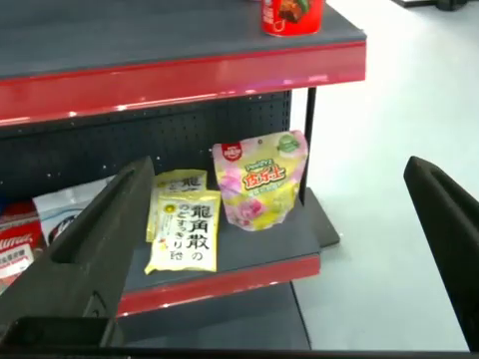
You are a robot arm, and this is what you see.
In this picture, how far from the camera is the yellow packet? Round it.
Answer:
65cm.
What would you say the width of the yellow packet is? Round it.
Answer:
12cm.
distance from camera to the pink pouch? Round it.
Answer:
60cm.
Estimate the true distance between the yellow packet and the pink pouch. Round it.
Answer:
18cm.
